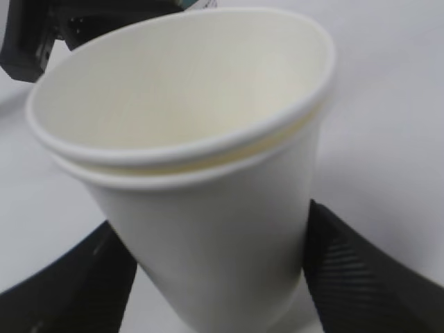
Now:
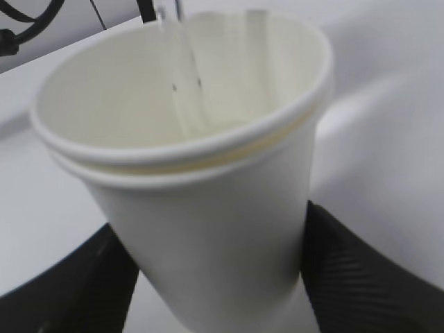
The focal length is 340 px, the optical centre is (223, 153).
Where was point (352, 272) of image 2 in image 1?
on the gripper
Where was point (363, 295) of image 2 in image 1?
on the gripper
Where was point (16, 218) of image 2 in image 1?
out of view
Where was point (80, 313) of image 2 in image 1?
on the gripper
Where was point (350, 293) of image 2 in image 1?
on the gripper
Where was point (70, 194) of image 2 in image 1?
[21, 185]
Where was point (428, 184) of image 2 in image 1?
[340, 134]
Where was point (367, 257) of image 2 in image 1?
on the gripper
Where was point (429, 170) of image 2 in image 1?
[341, 123]
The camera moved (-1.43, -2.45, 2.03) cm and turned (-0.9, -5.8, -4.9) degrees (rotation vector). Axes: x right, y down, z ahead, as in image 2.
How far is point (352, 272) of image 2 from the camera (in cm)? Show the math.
Same point in image 1: it moves with the camera, so can't triangulate
Estimated depth ≈ 7.9 cm
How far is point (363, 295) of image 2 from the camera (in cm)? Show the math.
Same point in image 1: it moves with the camera, so can't triangulate
Estimated depth ≈ 7.3 cm
